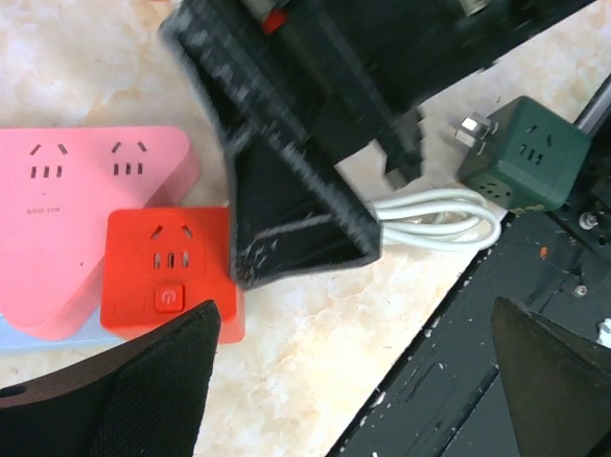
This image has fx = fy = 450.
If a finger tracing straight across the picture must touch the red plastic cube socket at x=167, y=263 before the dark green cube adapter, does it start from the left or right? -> Left.
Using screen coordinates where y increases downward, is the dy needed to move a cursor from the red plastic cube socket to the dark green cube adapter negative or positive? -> Negative.
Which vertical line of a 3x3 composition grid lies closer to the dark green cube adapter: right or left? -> Right.
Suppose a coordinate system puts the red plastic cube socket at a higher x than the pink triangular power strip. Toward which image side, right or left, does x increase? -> Right.
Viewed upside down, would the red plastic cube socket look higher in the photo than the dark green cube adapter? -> Yes.
